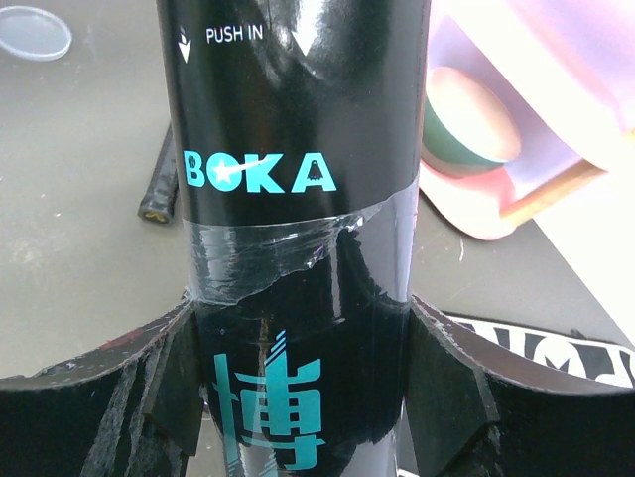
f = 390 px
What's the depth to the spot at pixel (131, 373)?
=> 7.3 centimetres
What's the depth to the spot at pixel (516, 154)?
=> 48.8 centimetres
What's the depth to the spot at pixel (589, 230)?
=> 60.9 centimetres
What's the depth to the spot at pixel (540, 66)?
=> 40.8 centimetres
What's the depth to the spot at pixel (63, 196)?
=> 33.0 centimetres
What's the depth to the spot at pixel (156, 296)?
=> 32.5 centimetres
